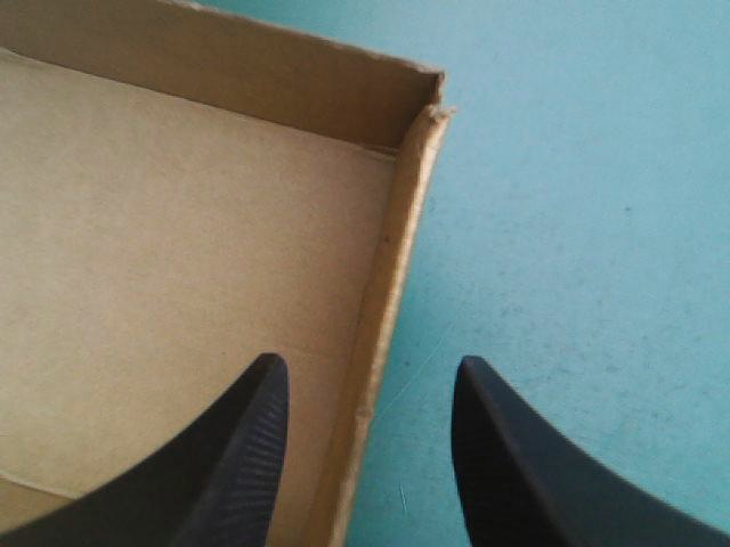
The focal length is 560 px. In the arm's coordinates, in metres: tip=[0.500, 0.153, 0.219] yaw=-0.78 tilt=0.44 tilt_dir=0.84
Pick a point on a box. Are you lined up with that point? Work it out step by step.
Box: at (213, 171)
Spot straight below the gripper: (372, 342)
Offset right in the picture ≈ -0.072 m
Offset up in the picture ≈ 0.074 m
Picture right, in the arm's axes = (cos(yaw), sin(yaw)) = (cos(-0.78), sin(-0.78)) = (0.711, -0.703)
Picture up, in the arm's axes = (-sin(yaw), cos(yaw)) = (0.703, 0.711)
Move = offset right * picture right + offset up * picture up = -0.072 * (0.711, -0.703) + 0.074 * (0.703, 0.711) = (0.001, 0.103) m
New position = tip + move = (0.500, 0.153) + (0.001, 0.103) = (0.501, 0.256) m
Distance to move = sqrt(0.001^2 + 0.103^2) = 0.103 m
Lined up (within 0.02 m)? 0.103 >= 0.02, so no
